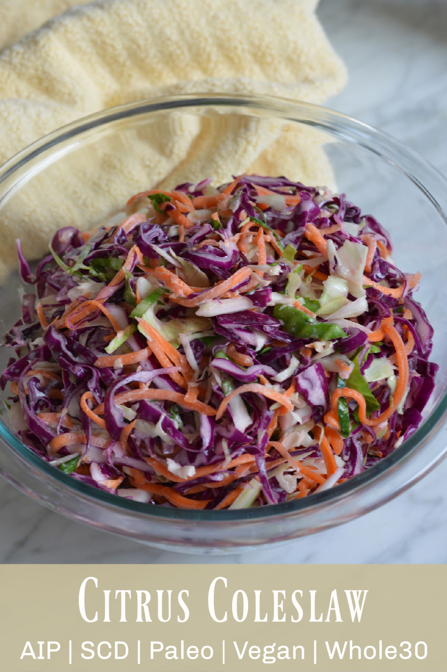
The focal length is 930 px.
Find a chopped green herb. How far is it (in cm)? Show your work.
Location: (306, 324)
Opposite edges: (273, 312), (342, 337)
Size in the image = sqrt((342 - 273)^2 + (337 - 312)^2) = 73 px
Real size ≈ 3.4 cm
Depth = focal length * real size / size in the image = 930 * 3.4 / 73 = 43.3 cm
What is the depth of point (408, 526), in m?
0.516
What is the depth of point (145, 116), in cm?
55.6
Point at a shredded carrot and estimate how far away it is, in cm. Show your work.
Location: (159, 397)
Opposite edges: (100, 404), (214, 409)
Size in the image = sqrt((214 - 100)^2 + (409 - 404)^2) = 114 px
Real size ≈ 5.2 cm
Depth = focal length * real size / size in the image = 930 * 5.2 / 114 = 42.4 cm
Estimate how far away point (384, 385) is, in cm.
45.6
